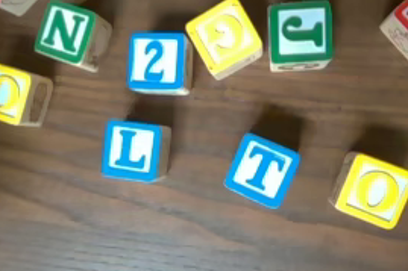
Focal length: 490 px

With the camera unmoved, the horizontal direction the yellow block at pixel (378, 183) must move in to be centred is left.
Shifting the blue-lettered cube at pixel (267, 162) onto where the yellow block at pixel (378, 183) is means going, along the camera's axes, 5.2 centimetres to the right, 1.0 centimetres down and 1.0 centimetres back.
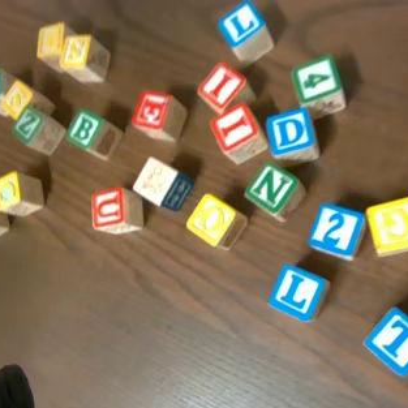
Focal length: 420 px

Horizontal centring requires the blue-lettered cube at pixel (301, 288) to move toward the left.
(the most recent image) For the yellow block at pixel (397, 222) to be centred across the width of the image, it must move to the left.
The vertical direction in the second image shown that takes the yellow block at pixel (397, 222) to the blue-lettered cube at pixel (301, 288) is down.
